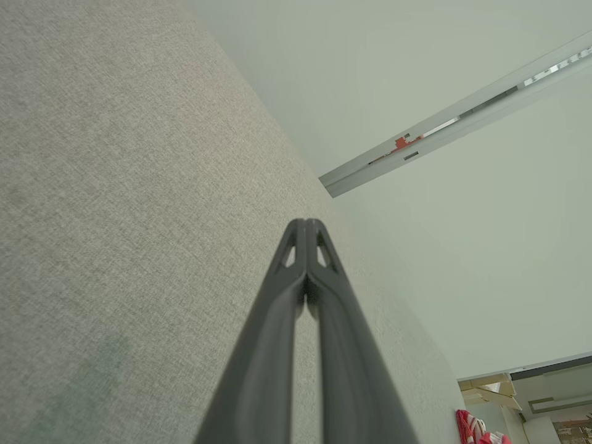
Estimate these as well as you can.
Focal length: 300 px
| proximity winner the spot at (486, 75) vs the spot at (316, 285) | the spot at (316, 285) |
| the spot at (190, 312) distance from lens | 0.18 m |
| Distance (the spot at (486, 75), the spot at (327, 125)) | 0.34 m |
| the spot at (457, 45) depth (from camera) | 0.58 m |
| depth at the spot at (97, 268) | 0.15 m |
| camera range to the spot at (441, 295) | 0.97 m |
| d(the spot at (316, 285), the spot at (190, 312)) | 0.14 m |
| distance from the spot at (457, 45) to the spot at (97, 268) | 0.71 m |
